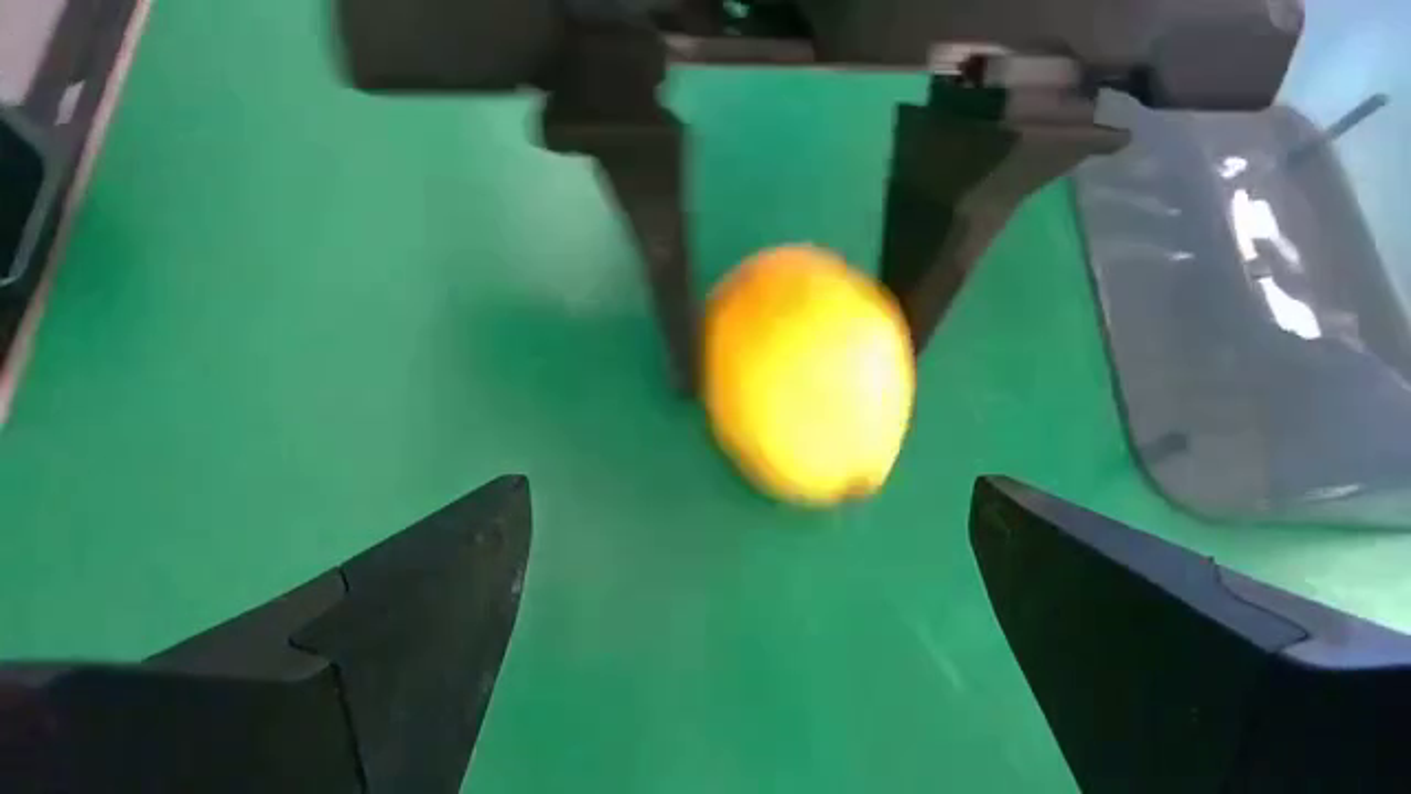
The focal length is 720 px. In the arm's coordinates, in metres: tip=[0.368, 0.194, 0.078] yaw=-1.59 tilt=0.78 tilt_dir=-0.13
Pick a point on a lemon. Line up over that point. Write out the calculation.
Lemon: pixel (810, 369)
Going straight down, the gripper lands at: (711, 599)
Error right in the picture ≈ 0.016 m
Error up in the picture ≈ 0.040 m
Picture right, in the arm's axes = (cos(yaw), sin(yaw)) = (cos(-1.59), sin(-1.59)) = (-0.019, -1.000)
Picture up, in the arm's axes = (-sin(yaw), cos(yaw)) = (1.000, -0.019)
Move = error right × picture right + error up × picture up = 0.016 × (-0.019, -1.000) + 0.040 × (1.000, -0.019) = (0.040, -0.017) m
Goal = tip + move = (0.368, 0.194) + (0.040, -0.017) = (0.408, 0.177) m
Length of the move = √(0.040² + (-0.017)²) = 0.043 m
Lined up already (within 0.02 m)? 0.043 ≥ 0.02, so no
